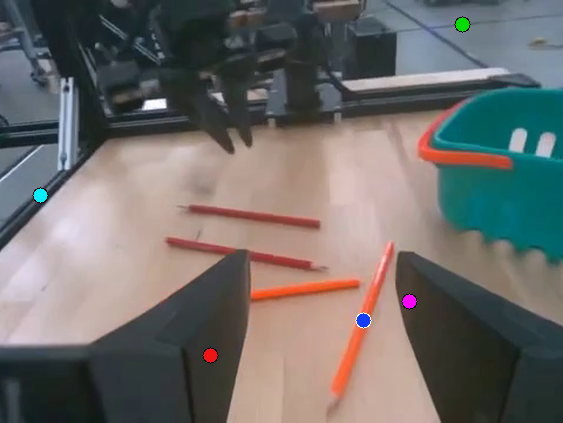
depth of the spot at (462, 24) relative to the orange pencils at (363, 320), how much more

roughly 146.2 inches

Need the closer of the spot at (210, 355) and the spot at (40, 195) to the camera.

the spot at (210, 355)

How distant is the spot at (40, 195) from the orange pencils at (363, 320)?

roughly 18.4 inches

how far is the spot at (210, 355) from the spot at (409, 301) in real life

roughly 2.2 inches

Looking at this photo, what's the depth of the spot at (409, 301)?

roughly 3.9 inches

